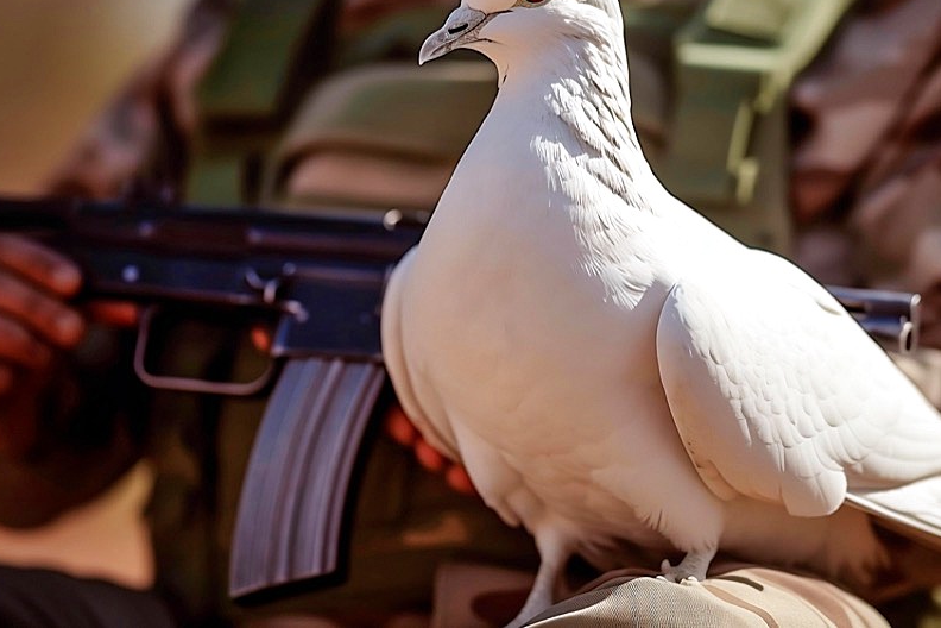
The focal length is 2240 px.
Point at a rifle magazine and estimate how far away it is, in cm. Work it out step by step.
Pixel: (302, 475)
Edges: (261, 591), (340, 360)
Size in the image = √((340 − 261)² + (591 − 360)²) = 244 px
Physical size ≈ 15.3 cm
Depth = focal length × physical size / size in the image = 2240 × 15.3 / 244 = 140.5 cm
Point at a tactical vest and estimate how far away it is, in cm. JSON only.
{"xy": [436, 110], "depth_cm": 162.4}
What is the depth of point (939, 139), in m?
1.605
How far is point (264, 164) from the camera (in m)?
1.718
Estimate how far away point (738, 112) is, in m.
1.537
